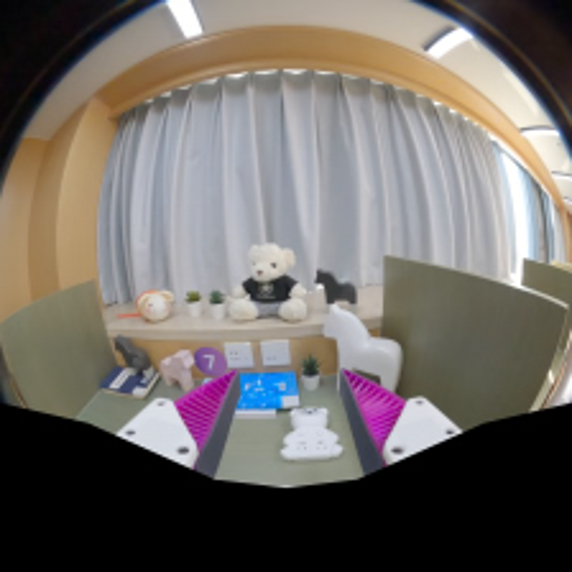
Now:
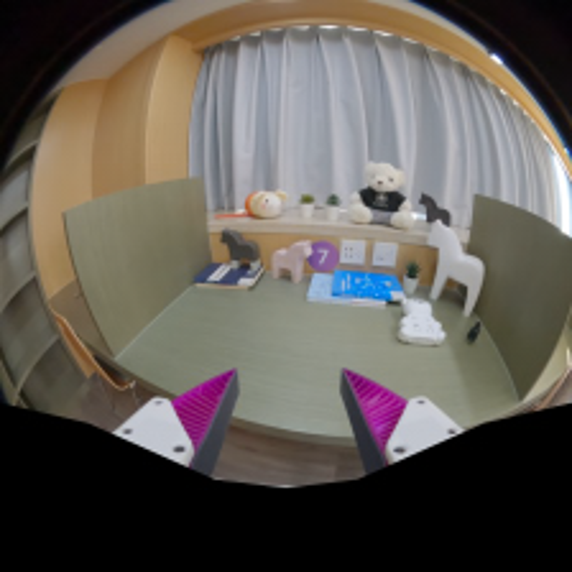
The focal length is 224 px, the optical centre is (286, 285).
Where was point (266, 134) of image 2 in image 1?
[162, 219]
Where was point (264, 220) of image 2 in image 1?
[152, 325]
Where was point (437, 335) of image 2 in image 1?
[331, 451]
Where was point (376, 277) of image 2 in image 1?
[270, 378]
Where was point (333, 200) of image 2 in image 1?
[215, 298]
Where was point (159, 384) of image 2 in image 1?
out of view
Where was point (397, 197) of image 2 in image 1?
[285, 283]
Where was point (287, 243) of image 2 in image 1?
[172, 351]
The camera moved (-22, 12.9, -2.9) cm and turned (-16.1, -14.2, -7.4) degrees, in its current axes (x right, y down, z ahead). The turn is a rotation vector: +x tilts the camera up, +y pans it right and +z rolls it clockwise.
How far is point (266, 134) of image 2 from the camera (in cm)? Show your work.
Same point in image 1: (162, 219)
Lens distortion: too large to triangulate
Estimated depth ≈ 97.7 cm
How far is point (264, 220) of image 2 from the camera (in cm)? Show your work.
Same point in image 1: (152, 325)
Lens distortion: too large to triangulate
Estimated depth ≈ 82.2 cm
